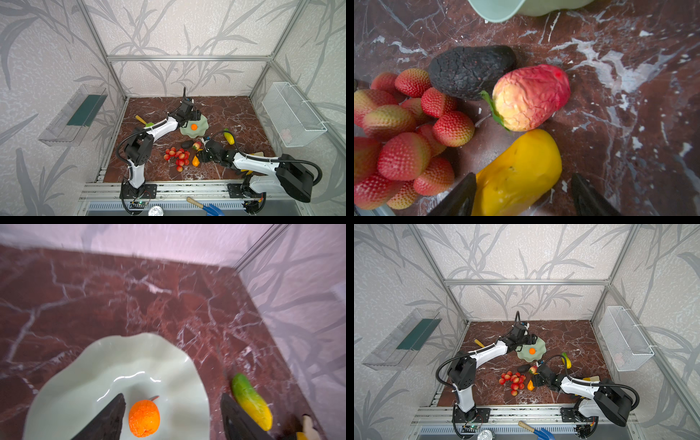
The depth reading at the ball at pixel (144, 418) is 17.4 centimeters.
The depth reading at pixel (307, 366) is 44.9 centimeters.
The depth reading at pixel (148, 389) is 22.8 centimeters.
